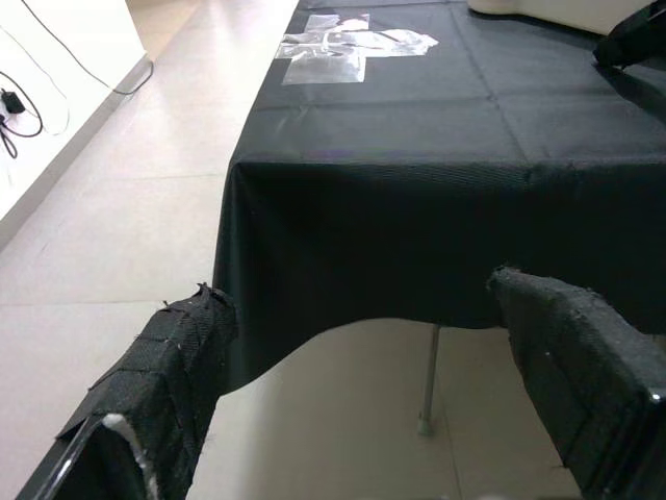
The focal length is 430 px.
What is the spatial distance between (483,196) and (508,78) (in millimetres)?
107

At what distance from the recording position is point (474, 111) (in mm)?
232

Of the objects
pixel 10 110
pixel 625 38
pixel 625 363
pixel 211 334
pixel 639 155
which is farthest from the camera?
pixel 10 110

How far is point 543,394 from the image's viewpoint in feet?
0.269

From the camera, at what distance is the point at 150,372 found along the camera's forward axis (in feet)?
0.216

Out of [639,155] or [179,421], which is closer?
[179,421]

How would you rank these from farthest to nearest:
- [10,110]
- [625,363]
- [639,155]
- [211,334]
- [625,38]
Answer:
[10,110] > [625,38] > [639,155] > [211,334] > [625,363]

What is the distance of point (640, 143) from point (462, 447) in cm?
72.6

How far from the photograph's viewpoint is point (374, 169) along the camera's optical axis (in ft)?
0.657

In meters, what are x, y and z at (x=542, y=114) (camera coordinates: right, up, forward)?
(0.111, 0.073, 0.226)

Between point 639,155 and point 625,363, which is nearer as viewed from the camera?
point 625,363

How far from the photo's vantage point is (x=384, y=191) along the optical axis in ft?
0.662

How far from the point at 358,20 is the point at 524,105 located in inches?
7.50

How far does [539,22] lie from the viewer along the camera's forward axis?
0.329 meters

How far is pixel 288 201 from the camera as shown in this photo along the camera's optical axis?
21.1 cm

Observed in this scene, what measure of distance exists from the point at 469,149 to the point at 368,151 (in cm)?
4.9

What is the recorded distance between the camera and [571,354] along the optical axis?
7.3 centimetres

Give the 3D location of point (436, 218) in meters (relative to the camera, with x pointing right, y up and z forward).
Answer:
(0.049, 0.015, 0.205)

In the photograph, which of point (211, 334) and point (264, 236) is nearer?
point (211, 334)

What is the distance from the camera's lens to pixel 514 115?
0.228 meters

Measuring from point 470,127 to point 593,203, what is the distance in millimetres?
70

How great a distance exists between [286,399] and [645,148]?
2.635 ft

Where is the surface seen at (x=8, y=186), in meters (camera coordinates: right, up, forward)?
(-1.028, 0.197, 1.319)
